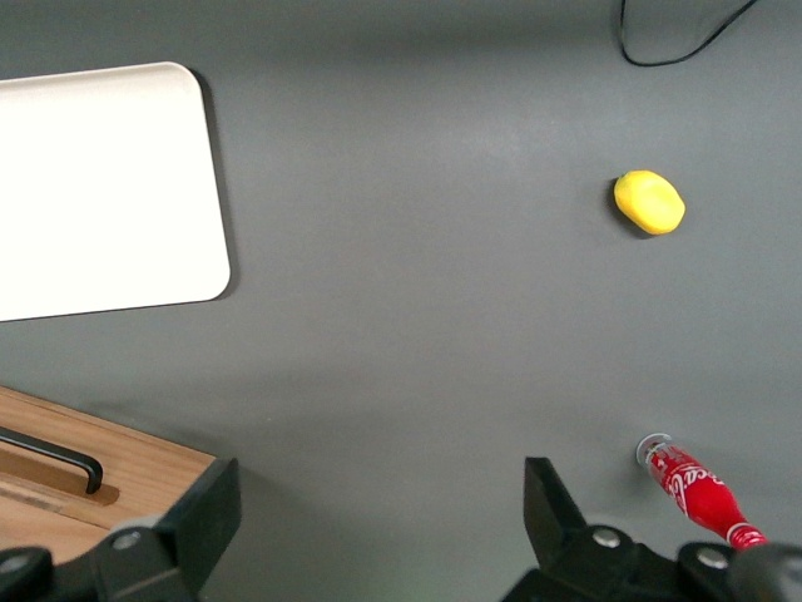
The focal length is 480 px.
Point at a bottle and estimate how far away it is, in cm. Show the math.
Location: (706, 501)
Edges: (683, 512), (717, 478)
Size in pixels = √((717 - 683)² + (512 - 478)²) = 48 px
True size ≈ 4.9 cm
Depth = focal length · true size / size in pixels = 480 · 4.9 / 48 = 49.0 cm
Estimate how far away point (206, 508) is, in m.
0.117
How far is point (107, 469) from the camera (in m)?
0.528
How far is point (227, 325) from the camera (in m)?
0.586
